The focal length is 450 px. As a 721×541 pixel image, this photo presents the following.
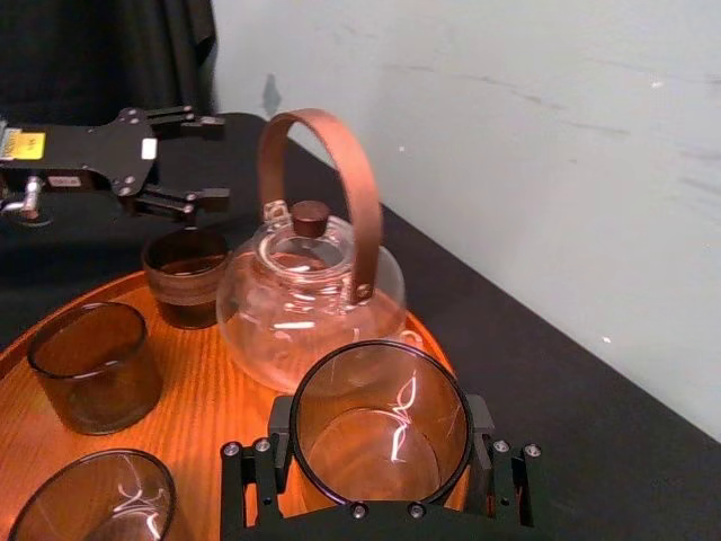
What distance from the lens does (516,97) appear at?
1.231 feet

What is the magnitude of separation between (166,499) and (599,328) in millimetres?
343

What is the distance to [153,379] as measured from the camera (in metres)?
0.299

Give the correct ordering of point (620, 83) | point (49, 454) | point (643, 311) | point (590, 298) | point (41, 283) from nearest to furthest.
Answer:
point (49, 454)
point (620, 83)
point (643, 311)
point (590, 298)
point (41, 283)

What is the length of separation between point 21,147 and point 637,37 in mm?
419

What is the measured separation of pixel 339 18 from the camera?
547 millimetres

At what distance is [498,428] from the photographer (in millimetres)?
314

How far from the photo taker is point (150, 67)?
2.848 feet

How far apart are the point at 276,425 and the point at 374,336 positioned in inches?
5.40

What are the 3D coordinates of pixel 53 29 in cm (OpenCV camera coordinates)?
(-53.2, -42.6, 75.6)

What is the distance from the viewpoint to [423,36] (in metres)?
0.443

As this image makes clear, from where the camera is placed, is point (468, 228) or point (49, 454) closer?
point (49, 454)

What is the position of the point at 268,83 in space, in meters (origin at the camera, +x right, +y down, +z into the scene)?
(-0.162, -0.332, 0.758)

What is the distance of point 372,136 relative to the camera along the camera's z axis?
56.1 centimetres

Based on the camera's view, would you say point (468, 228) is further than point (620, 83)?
Yes

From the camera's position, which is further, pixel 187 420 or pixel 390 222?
pixel 390 222

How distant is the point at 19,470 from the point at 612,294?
0.428m

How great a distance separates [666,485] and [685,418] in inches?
2.88

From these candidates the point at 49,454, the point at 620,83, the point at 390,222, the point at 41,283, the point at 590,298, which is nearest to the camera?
the point at 49,454

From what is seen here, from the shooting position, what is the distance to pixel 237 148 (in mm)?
687

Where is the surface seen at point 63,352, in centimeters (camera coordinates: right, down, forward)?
(-19.9, 5.0, 29.2)

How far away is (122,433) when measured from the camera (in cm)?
28.8

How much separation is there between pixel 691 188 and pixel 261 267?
28.7cm
